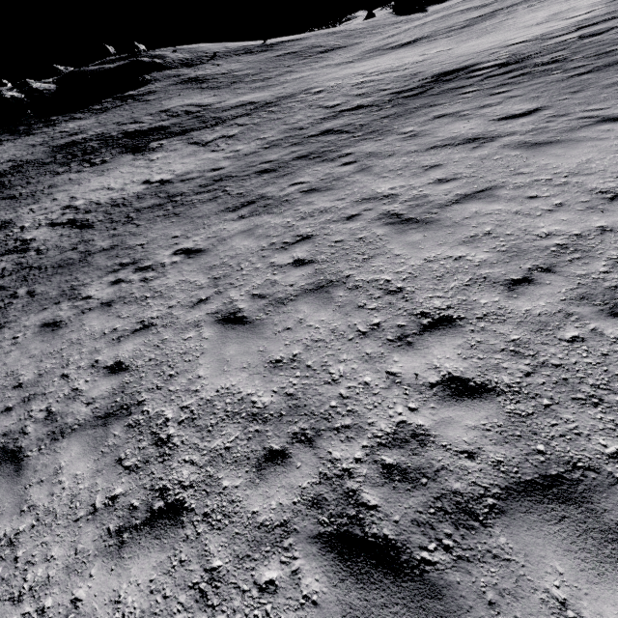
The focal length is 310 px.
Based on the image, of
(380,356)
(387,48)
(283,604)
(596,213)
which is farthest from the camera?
(387,48)

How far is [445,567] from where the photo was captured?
2494 millimetres

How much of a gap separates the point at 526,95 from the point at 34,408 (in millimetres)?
15915

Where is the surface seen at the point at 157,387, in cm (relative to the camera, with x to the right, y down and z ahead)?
(-249, 130, 509)

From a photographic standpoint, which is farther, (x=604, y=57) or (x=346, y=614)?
(x=604, y=57)

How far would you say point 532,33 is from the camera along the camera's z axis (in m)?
17.8

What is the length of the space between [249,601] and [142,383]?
12.1ft

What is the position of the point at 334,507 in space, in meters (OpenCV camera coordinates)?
(0.25, 1.95, 3.04)

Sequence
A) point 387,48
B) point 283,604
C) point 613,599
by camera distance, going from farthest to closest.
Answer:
1. point 387,48
2. point 283,604
3. point 613,599

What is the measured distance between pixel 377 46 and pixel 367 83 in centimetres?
2148

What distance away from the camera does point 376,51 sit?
1284 inches

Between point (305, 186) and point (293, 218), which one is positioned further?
point (305, 186)

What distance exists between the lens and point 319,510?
10.1 feet

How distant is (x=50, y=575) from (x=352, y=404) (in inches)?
150

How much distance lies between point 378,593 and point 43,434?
18.2 feet

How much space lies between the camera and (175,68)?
5053 cm

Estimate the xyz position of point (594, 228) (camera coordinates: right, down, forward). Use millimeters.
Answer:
(4437, -1254, 4805)

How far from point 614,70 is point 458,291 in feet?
37.1

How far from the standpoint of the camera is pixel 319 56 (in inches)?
1591

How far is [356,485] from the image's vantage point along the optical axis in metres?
3.13

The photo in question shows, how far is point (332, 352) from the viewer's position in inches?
178

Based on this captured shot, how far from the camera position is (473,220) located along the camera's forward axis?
591 cm

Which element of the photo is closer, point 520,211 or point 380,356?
point 380,356
